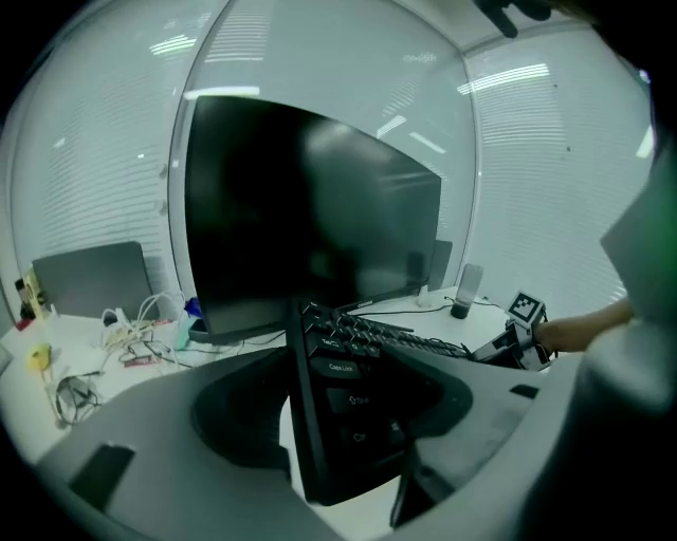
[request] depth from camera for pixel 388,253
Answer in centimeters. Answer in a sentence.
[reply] Measured from the camera, pixel 388,253 is 35 centimetres away.
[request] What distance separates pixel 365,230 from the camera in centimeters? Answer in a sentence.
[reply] The distance from the camera to pixel 365,230 comes out to 30 centimetres.
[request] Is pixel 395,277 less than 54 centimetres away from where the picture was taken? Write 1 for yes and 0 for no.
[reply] 1
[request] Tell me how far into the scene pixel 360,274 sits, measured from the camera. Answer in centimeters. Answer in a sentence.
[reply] Pixel 360,274 has a depth from the camera of 32 centimetres.
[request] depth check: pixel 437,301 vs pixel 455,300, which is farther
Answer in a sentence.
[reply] Ranking pixel 437,301 and pixel 455,300 by depth, the farther comes out as pixel 437,301.
